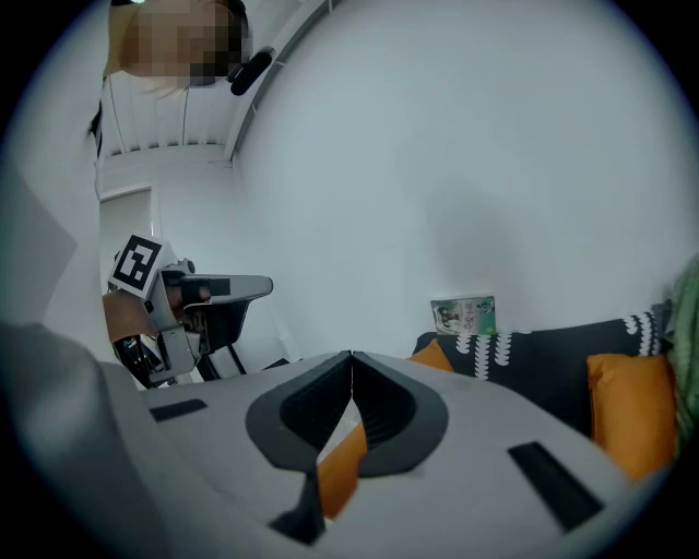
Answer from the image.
**Question:** Is point (255, 263) less than 400 centimetres from the camera? (Y/N)
**Answer:** Y

**Question:** Is point (306, 297) less than 72 centimetres from the camera? (Y/N)
**Answer:** N

**Question:** Is point (367, 296) less than 100 centimetres from the camera? (Y/N)
**Answer:** Y

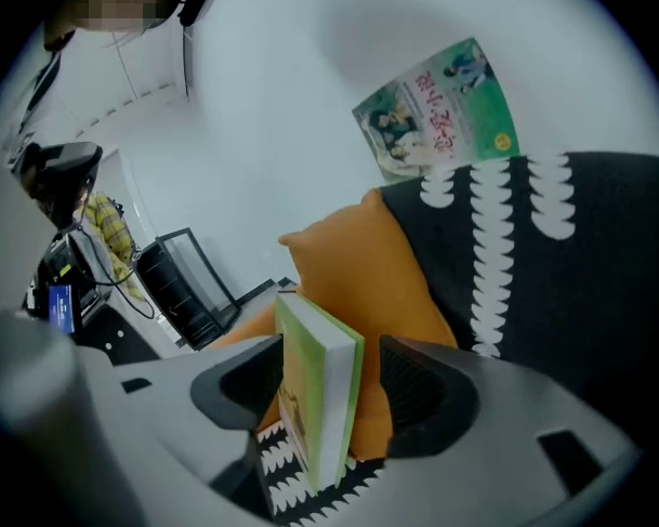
**Question:** Is point (351, 109) less than 10 centimetres from the camera? (Y/N)
**Answer:** N

**Question:** Is point (312, 249) less than 51 centimetres from the camera? (Y/N)
**Answer:** Y

**Question:** Is point (242, 163) less than 30 centimetres from the camera? (Y/N)
**Answer:** N

